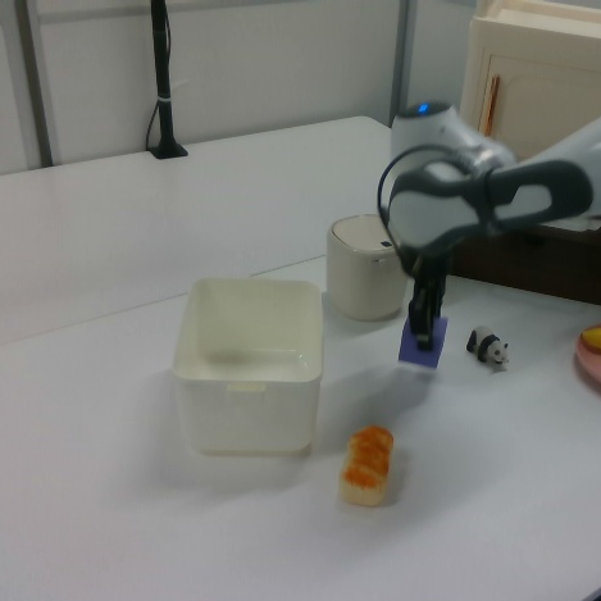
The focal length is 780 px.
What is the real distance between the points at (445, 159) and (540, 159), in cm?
15.7
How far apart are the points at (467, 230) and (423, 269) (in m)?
0.22
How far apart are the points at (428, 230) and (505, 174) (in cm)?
11.6
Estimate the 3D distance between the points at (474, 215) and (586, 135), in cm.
14.0
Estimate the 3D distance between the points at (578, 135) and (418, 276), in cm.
35.3
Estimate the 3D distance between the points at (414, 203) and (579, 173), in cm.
19.3
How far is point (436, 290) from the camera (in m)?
1.09
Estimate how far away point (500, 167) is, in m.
0.91
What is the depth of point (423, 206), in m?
0.85
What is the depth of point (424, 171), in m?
0.87
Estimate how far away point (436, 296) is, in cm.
108.8
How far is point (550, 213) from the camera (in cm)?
77.0
